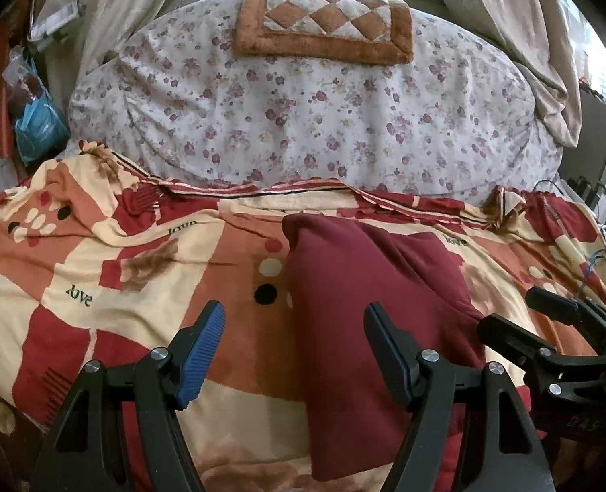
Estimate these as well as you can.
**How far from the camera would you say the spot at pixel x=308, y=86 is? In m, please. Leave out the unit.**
0.438

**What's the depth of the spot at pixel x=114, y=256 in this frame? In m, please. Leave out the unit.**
0.318

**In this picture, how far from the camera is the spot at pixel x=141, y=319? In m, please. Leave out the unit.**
0.223

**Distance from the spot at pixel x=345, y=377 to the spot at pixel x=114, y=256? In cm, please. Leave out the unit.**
38.2

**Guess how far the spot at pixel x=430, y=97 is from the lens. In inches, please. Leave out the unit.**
17.9

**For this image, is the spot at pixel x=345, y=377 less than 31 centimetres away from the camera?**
yes

